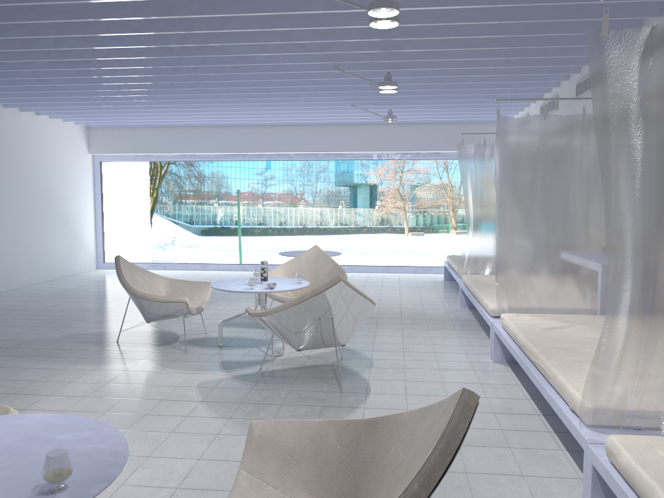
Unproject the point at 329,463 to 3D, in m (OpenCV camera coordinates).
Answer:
(-0.01, 0.70, 1.87)

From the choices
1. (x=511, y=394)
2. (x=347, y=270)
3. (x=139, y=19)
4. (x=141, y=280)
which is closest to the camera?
(x=511, y=394)

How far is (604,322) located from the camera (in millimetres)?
2246

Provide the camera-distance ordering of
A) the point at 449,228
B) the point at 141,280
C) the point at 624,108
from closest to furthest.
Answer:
1. the point at 624,108
2. the point at 141,280
3. the point at 449,228

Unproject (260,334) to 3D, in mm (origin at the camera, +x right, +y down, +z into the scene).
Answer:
(-652, 783, 5282)

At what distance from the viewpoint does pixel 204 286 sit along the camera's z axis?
5309mm

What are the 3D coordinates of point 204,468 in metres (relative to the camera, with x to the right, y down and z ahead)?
(-0.59, 1.01, 2.65)

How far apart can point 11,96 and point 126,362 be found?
441cm

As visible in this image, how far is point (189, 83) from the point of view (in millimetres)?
6354

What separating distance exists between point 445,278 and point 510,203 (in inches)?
178

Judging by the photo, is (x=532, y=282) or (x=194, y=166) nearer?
(x=532, y=282)

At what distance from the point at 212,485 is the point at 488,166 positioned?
4.97 metres

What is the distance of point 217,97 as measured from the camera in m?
7.04

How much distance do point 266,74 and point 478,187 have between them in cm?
263

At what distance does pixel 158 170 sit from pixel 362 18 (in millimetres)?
8399

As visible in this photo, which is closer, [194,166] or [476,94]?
[476,94]

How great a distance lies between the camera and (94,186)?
33.0ft

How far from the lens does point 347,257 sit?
11330 mm

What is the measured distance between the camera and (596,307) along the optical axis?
428cm

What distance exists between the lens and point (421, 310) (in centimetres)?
643

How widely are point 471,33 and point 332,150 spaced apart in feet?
17.0

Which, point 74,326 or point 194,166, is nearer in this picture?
point 74,326

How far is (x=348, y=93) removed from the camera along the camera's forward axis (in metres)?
6.87
